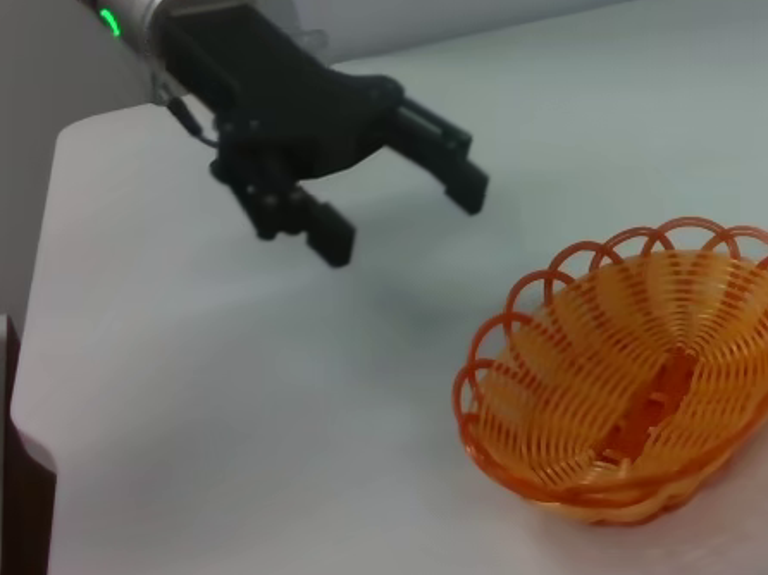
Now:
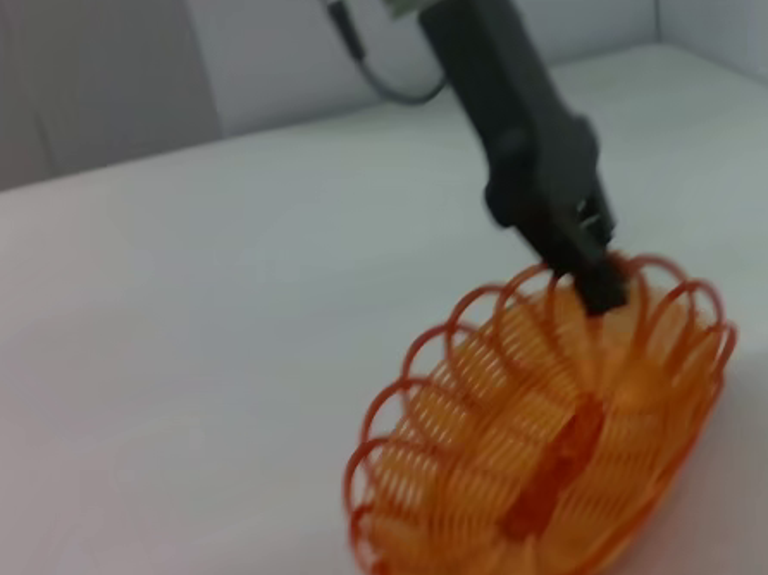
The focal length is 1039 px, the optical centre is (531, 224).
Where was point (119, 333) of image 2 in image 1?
[224, 259]
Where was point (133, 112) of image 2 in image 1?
hidden
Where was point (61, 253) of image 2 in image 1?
[164, 183]
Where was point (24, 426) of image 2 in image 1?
[142, 343]
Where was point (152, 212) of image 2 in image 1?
hidden
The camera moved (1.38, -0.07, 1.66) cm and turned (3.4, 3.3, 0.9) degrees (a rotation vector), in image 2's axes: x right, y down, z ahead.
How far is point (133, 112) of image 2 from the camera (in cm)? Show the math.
Match in image 1: hidden, so can't triangulate
Depth ≈ 103.2 cm
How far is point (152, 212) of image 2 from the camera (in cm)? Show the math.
Match in image 1: hidden, so can't triangulate
Depth ≈ 72.2 cm
